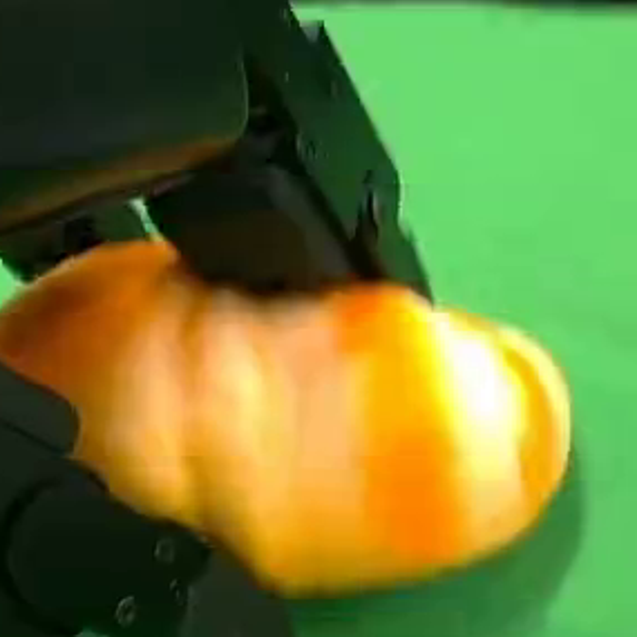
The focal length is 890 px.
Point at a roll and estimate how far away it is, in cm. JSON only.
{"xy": [287, 419], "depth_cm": 12.1}
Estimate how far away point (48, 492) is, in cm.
9.6
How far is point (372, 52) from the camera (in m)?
0.36
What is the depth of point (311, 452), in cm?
12.0
